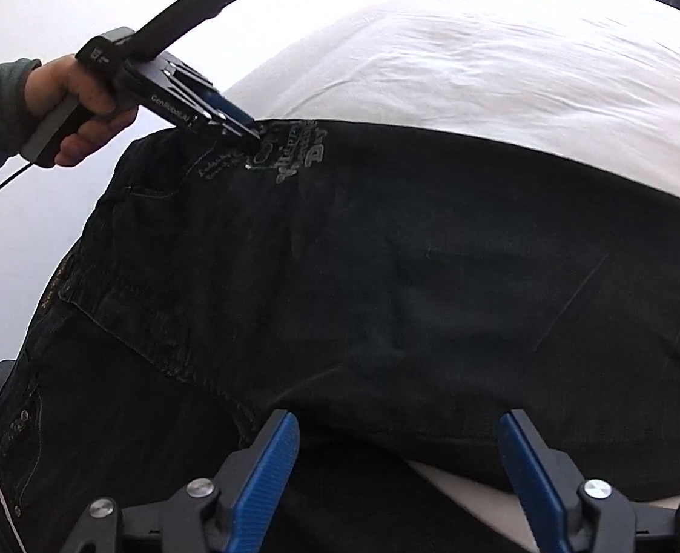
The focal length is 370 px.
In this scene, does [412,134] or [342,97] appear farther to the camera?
[342,97]

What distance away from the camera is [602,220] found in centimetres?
19.3

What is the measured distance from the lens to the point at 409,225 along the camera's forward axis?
0.22m

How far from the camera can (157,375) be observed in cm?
19.8

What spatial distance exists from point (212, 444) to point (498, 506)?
0.14 meters

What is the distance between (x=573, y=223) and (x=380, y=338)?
140 millimetres

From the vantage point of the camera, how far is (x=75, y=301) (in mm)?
249

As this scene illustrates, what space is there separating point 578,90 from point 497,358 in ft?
1.05

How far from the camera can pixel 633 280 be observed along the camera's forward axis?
0.552ft

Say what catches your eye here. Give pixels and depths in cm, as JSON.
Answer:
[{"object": "white bed", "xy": [548, 73], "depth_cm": 31.8}]

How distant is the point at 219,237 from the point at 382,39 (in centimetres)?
34.3

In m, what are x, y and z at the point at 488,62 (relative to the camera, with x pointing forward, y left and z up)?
(0.341, -0.152, 0.241)

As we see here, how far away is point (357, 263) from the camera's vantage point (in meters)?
0.21

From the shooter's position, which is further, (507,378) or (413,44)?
(413,44)

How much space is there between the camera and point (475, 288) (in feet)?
0.61

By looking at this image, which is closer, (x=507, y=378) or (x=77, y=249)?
(x=507, y=378)

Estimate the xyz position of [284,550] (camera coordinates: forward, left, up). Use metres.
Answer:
(0.137, 0.030, -0.122)

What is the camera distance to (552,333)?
0.16 m
